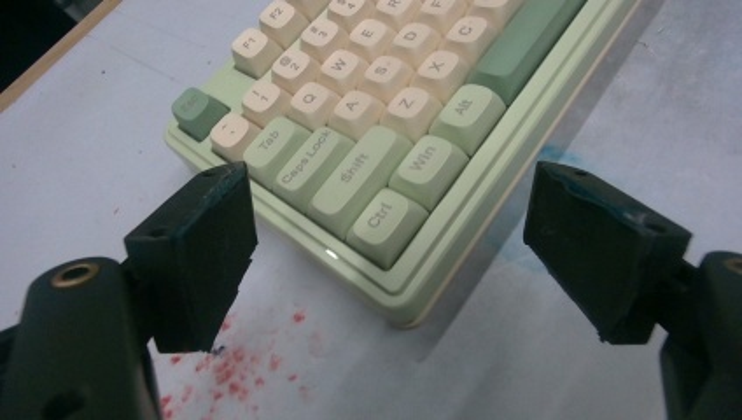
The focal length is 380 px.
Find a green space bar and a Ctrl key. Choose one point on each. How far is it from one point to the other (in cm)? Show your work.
Green space bar: pixel (517, 53), depth ≈ 13.0 cm
Ctrl key: pixel (392, 217), depth ≈ 11.6 cm
Offset across the image ≈ 7.1 cm
Depth offset = 13.0 − 11.6 = 1.4 cm
Straight-line distance = √(offset across the image² + depth offset²) = √(7.1² + 1.4²) = 7.2 cm
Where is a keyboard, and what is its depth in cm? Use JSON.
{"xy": [385, 104], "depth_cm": 14.3}
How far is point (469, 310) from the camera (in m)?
0.124
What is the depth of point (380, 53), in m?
0.154
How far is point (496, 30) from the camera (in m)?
0.141
